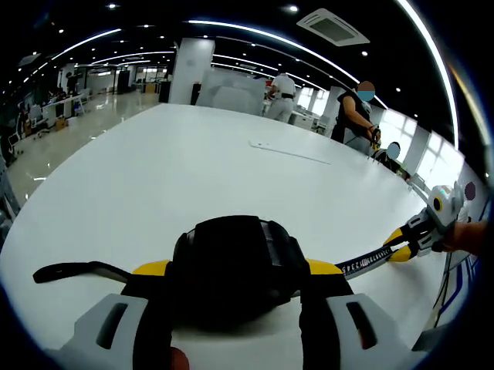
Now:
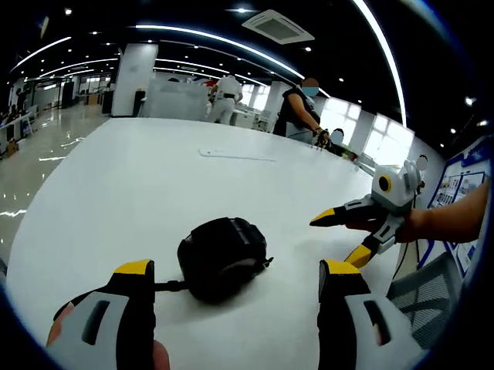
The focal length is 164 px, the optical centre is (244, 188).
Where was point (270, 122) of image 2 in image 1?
[328, 128]
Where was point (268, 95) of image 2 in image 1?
[327, 101]
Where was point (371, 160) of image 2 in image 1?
[423, 183]
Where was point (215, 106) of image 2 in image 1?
[273, 106]
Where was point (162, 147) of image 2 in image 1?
[210, 134]
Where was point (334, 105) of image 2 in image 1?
[391, 117]
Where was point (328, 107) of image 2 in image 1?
[385, 119]
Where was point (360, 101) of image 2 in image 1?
[416, 115]
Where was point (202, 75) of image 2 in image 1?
[261, 75]
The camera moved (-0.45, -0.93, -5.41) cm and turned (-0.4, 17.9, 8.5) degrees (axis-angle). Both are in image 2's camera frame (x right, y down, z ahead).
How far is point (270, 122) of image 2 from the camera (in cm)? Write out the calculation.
Match in image 1: (328, 128)
Lens distortion: too large to triangulate
Depth ~ 476.2 cm
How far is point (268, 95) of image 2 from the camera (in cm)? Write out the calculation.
Match in image 1: (327, 101)
Lens distortion: too large to triangulate
Depth ~ 557.9 cm
